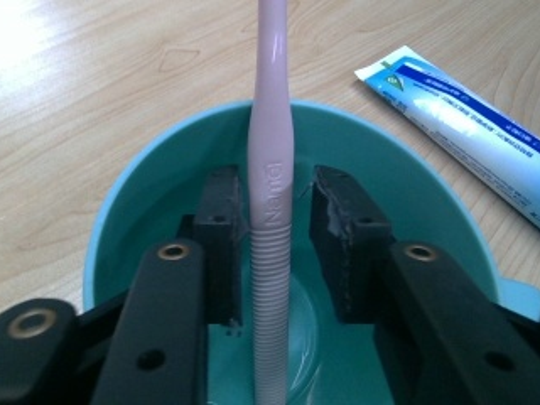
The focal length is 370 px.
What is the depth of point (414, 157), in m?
0.093
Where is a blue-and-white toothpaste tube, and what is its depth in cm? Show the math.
Pixel: (488, 142)
Edges: (479, 180), (522, 126)
Apparent span = √((522 - 479)² + (180 - 126)²) = 69 px
Real span ≈ 3.8 cm
Depth = focal length · real span / apparent span = 370 · 3.8 / 69 = 20.4 cm
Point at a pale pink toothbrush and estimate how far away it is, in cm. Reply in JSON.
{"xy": [272, 169], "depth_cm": 9.2}
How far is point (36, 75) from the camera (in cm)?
20.4
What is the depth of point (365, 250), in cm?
7.6
